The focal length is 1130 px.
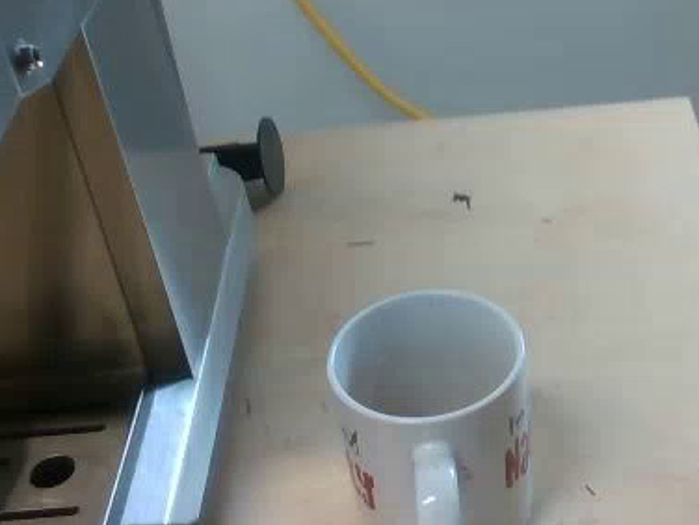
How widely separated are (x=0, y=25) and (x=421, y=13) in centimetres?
92.3

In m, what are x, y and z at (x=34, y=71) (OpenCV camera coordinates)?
(-0.105, -0.064, 0.397)

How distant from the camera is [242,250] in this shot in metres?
0.642

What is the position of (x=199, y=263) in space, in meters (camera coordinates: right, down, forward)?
(-0.073, 0.001, 0.566)

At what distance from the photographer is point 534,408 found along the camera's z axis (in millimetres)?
557

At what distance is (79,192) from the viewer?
0.478m

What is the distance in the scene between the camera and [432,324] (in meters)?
0.497

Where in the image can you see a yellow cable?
(328, 36)

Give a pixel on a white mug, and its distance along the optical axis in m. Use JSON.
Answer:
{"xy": [432, 421], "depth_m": 0.426}

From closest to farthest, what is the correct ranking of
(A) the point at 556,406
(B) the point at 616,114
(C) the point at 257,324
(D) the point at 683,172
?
(A) the point at 556,406 → (C) the point at 257,324 → (D) the point at 683,172 → (B) the point at 616,114

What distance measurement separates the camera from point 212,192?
64.0 centimetres

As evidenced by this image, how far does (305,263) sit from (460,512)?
0.921 ft

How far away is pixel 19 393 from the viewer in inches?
20.99

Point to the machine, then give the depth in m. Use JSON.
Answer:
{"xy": [25, 144], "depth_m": 0.466}

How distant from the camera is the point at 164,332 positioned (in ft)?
1.706

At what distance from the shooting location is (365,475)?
46.4 centimetres

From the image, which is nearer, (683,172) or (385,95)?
(683,172)

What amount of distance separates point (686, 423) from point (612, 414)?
0.117 feet

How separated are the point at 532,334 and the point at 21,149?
277 mm

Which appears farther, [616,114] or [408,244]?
[616,114]
